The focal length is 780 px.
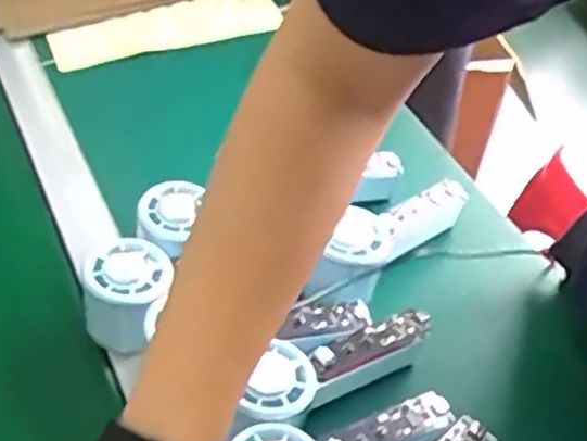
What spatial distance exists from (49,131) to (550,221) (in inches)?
28.06

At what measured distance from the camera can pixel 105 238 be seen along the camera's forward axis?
103.8 centimetres

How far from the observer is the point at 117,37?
0.786 m

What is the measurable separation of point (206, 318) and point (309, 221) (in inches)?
2.43

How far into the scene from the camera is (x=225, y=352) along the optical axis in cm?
32.9

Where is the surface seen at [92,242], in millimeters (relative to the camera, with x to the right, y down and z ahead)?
(-267, 29, 1020)

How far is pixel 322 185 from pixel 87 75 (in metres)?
0.447

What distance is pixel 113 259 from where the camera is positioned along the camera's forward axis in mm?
498

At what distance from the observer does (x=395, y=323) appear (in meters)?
0.505

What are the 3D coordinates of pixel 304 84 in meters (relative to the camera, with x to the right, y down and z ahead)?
(0.004, -0.057, 0.330)

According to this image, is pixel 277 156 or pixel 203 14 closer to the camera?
pixel 277 156

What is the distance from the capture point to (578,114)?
1371 millimetres

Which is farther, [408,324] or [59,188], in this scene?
[59,188]

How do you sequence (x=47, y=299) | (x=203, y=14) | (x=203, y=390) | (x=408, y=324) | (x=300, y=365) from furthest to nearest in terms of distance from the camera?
(x=47, y=299)
(x=203, y=14)
(x=408, y=324)
(x=300, y=365)
(x=203, y=390)

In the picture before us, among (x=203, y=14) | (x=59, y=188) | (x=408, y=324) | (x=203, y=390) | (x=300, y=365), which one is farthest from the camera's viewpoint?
(x=59, y=188)

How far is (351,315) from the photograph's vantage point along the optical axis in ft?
1.706

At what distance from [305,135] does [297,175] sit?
17mm

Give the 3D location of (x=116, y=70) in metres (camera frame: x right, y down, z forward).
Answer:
(-0.165, -0.140, 0.728)

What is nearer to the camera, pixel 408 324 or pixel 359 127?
pixel 359 127

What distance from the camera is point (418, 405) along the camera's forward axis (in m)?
0.465

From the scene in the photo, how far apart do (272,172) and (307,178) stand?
0.59 inches

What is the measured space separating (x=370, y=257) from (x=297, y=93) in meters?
0.212

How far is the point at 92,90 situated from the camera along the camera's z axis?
0.710 meters
